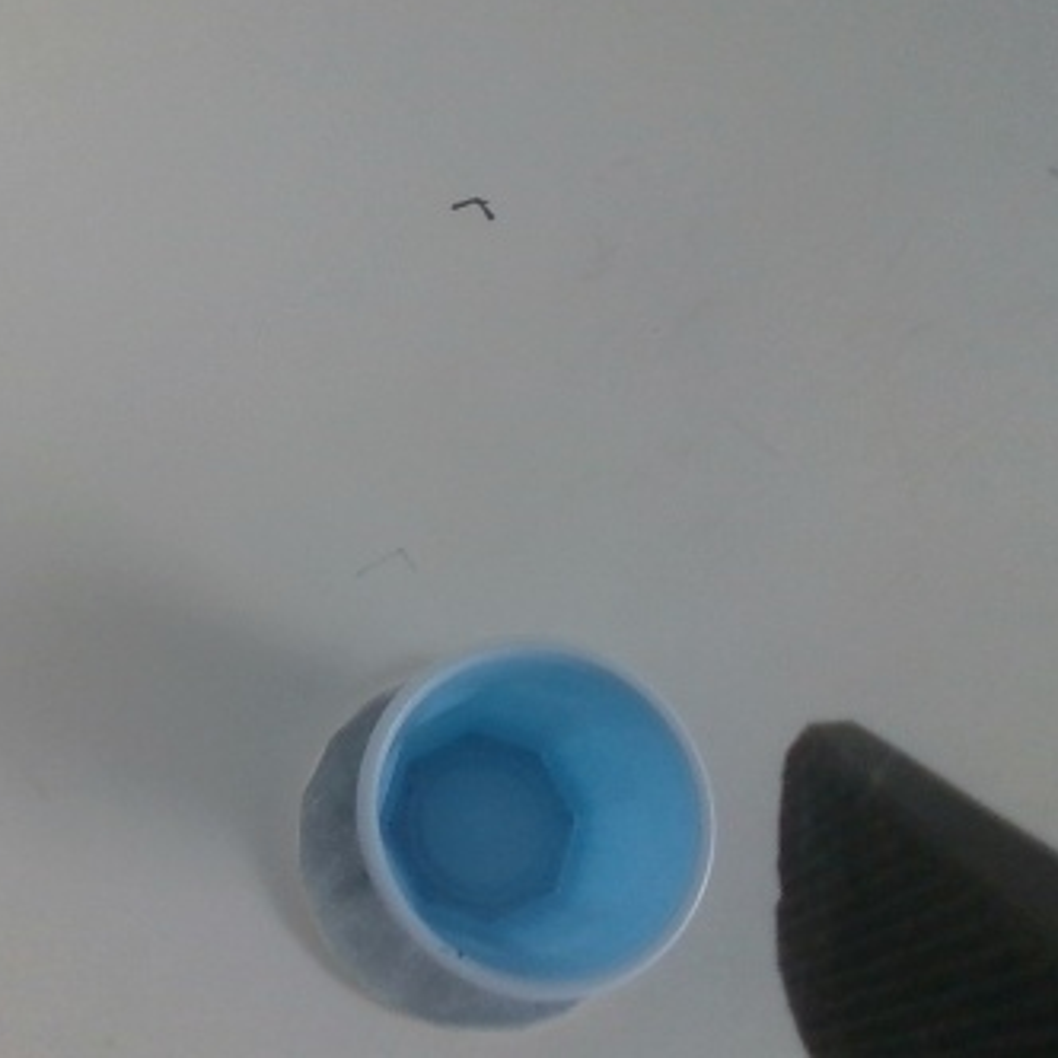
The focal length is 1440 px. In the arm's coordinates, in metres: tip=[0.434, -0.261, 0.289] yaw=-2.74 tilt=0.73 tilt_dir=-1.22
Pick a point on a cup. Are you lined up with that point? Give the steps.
Cup: pixel (536, 830)
Going straight down, the gripper lands at: (308, 955)
Offset right in the image ≈ 0.058 m
Offset up in the image ≈ 0.026 m
Image right, in the arm's axes = (cos(yaw), sin(yaw)) = (cos(-2.74), sin(-2.74)) = (-0.920, -0.391)
Image up, in the arm's axes = (-sin(yaw), cos(yaw)) = (0.391, -0.920)
Move = offset right × image right + offset up × image up = 0.058 × (-0.920, -0.391) + 0.026 × (0.391, -0.920) = (-0.043, -0.047) m
Goal = tip + move = (0.434, -0.261) + (-0.043, -0.047) = (0.391, -0.308) m
Distance to move = √((-0.043)² + (-0.047)²) = 0.064 m
Lined up (within 0.02 m)? 0.064 ≥ 0.02, so no
